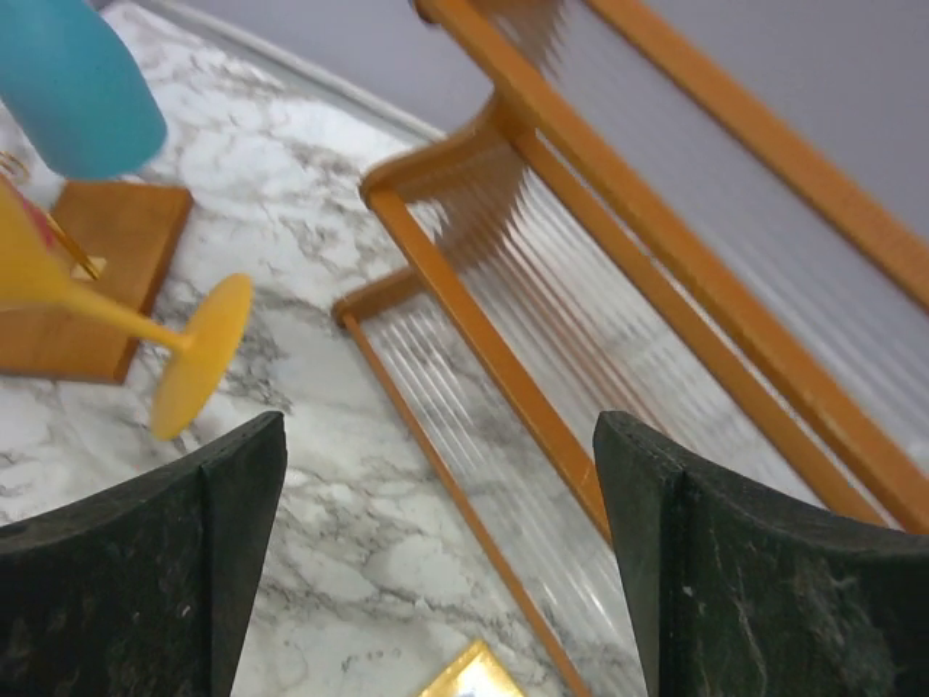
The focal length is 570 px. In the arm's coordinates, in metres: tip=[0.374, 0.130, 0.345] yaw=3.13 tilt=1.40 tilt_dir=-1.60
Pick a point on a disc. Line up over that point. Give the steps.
Disc: at (192, 376)
Going straight down, the gripper lands at: (424, 589)
Offset right in the image ~ -0.091 m
Offset up in the image ~ 0.041 m
Image right, in the arm's axes = (cos(yaw), sin(yaw)) = (cos(3.13), sin(3.13)) = (-1.000, 0.012)
Image up, in the arm's axes = (-sin(yaw), cos(yaw)) = (-0.012, -1.000)
Move = offset right * image right + offset up * image up = -0.091 * (-1.000, 0.012) + 0.041 * (-0.012, -1.000) = (0.091, -0.042) m
Goal = tip + move = (0.374, 0.130) + (0.091, -0.042) = (0.465, 0.088) m
Distance to move = sqrt(0.091**2 + (-0.042)**2) = 0.100 m
Lined up already (within 0.02 m)? 0.100 >= 0.02, so no
